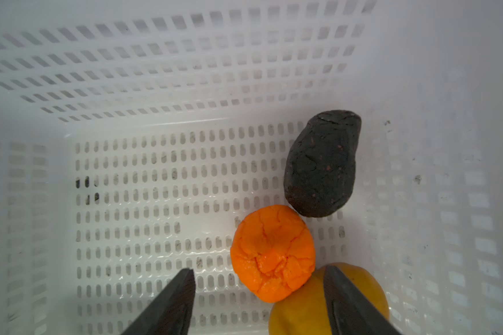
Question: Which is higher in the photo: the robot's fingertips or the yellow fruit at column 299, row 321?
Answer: The robot's fingertips

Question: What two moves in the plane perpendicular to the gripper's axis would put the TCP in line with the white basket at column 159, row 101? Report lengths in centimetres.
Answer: Left: 8.1 centimetres, up: 6.0 centimetres

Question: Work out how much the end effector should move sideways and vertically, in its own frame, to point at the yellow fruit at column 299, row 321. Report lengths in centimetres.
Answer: Right: 2.9 centimetres, down: 5.5 centimetres

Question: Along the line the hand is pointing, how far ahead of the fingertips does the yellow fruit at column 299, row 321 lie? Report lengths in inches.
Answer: 0.4 inches

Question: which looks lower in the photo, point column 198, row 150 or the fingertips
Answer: The fingertips

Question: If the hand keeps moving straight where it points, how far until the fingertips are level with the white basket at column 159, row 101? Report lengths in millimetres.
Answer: 110 millimetres

